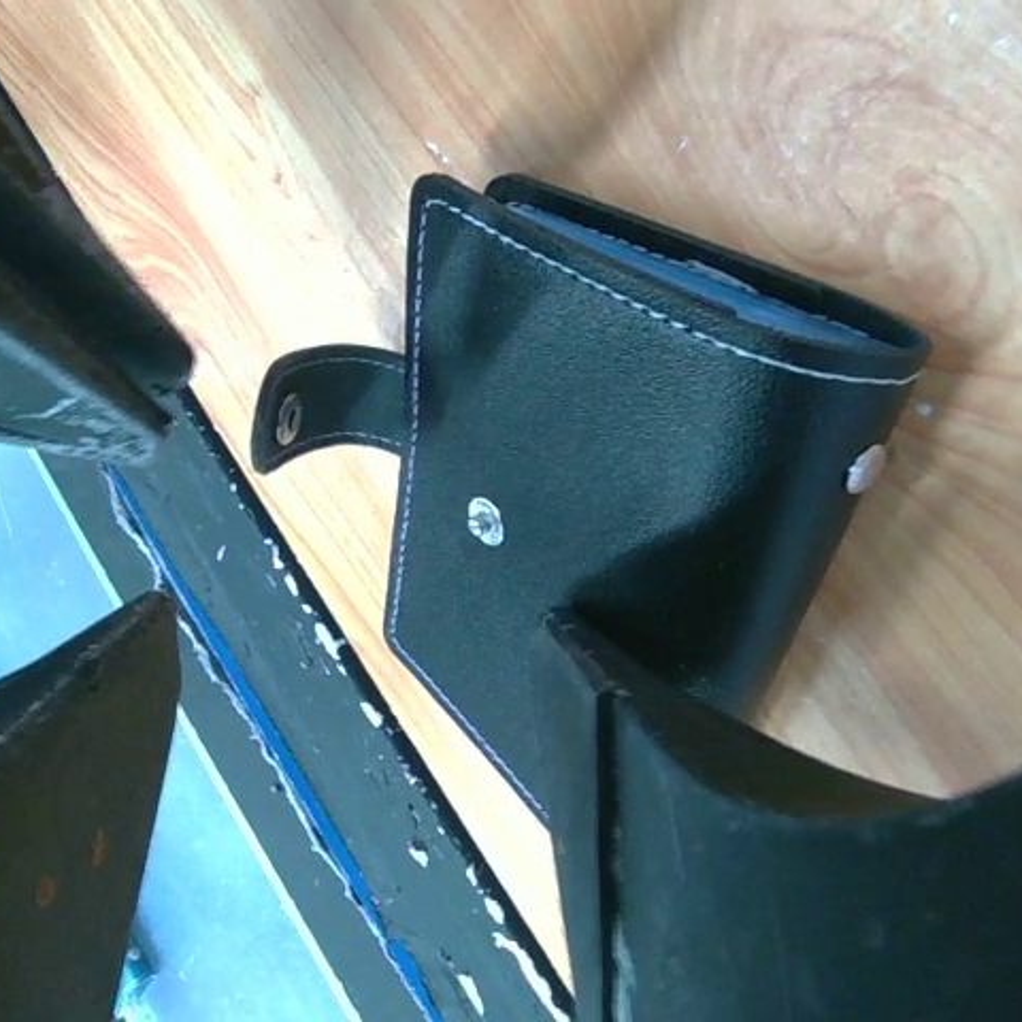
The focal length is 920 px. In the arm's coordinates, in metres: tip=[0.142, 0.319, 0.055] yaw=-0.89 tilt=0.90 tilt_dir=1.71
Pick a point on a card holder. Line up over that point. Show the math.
Card holder: pixel (633, 405)
Where the gripper would land: (462, 561)
Error right in the image ≈ 0.036 m
Error up in the image ≈ 0.041 m
Image right, in the arm's axes = (cos(yaw), sin(yaw)) = (cos(-0.89), sin(-0.89)) = (0.629, -0.777)
Image up, in the arm's axes = (-sin(yaw), cos(yaw)) = (0.777, 0.629)
Move = error right × image right + error up × image up = 0.036 × (0.629, -0.777) + 0.041 × (0.777, 0.629) = (0.055, -0.002) m
Target = tip + move = (0.142, 0.319) + (0.055, -0.002) = (0.197, 0.317) m
Distance to move = √(0.055² + (-0.002)²) = 0.055 m
Already lined up (within 0.02 m)? 0.055 ≥ 0.02, so no
